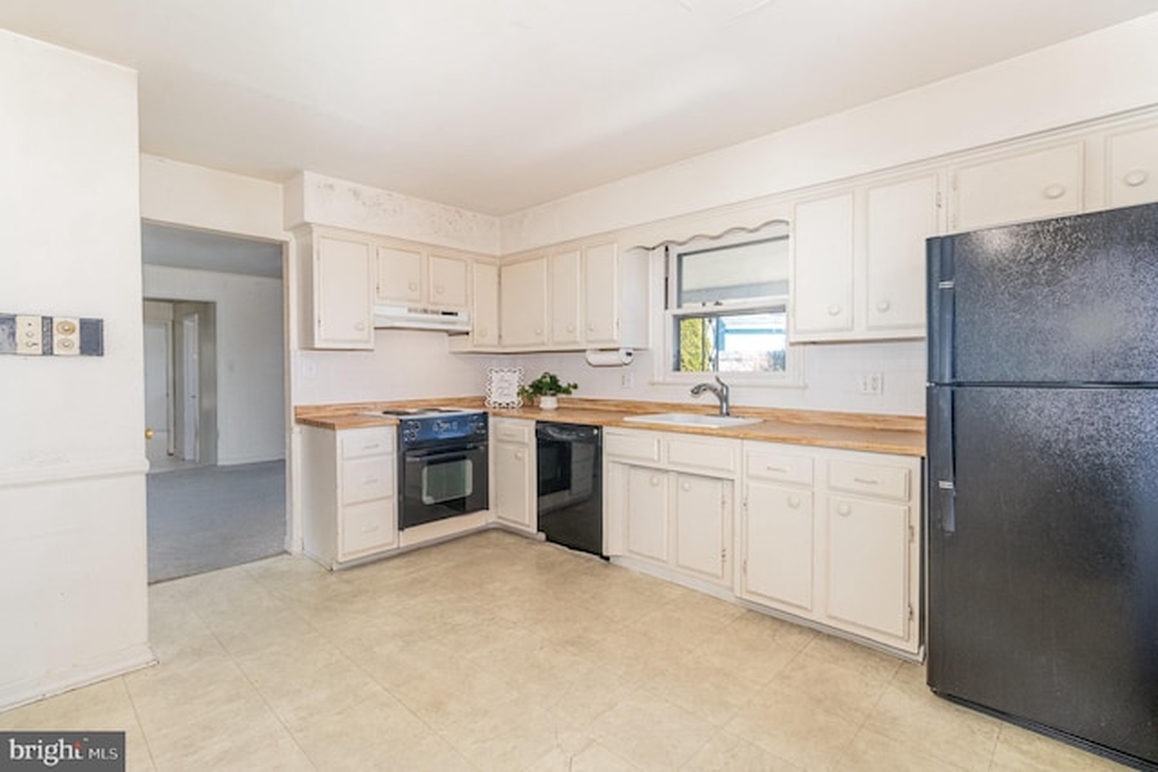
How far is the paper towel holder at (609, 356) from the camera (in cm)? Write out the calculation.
Edge pixels: (585, 358), (634, 357)
Real size ≈ 35.8 cm
Apparent size = √((634 − 585)² + (358 − 357)²) = 49 px
Focal length ≈ 550 px
Depth = focal length × real size / apparent size = 550 × 35.8 / 49 = 401.8 cm
